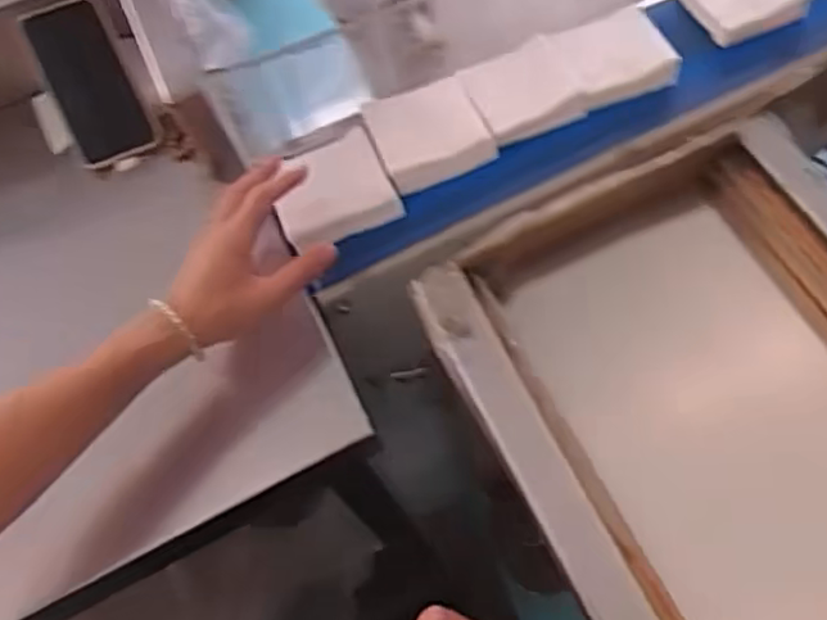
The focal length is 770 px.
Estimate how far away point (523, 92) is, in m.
0.721
